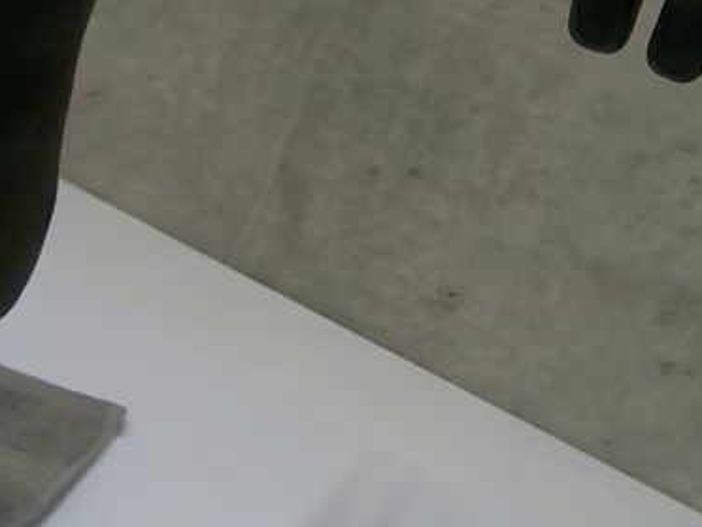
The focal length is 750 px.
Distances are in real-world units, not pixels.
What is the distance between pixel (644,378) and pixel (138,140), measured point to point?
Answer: 54.3 cm.
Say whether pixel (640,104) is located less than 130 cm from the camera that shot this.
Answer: Yes.
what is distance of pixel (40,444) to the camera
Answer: 39.9 cm.
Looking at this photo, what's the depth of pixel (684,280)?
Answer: 62.5 cm.
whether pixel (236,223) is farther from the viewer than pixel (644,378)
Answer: Yes.
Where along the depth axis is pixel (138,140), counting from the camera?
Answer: 77.0 cm.
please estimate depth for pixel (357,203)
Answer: 70.7 cm.
